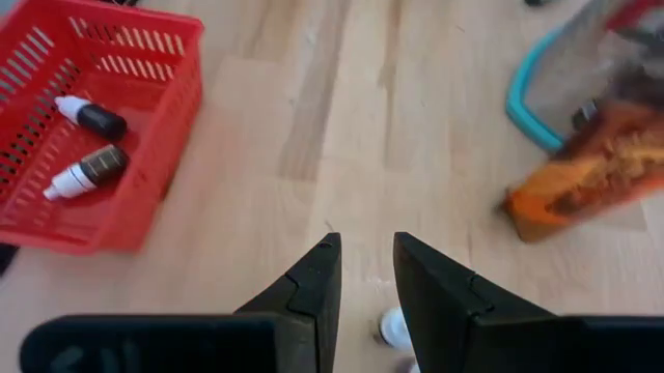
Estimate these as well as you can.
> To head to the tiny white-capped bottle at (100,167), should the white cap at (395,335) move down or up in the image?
up
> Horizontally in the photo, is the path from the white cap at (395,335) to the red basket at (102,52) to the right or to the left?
left
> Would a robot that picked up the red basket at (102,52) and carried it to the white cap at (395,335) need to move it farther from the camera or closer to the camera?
closer
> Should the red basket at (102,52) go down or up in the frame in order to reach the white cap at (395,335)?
down
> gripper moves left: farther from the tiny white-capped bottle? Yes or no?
no
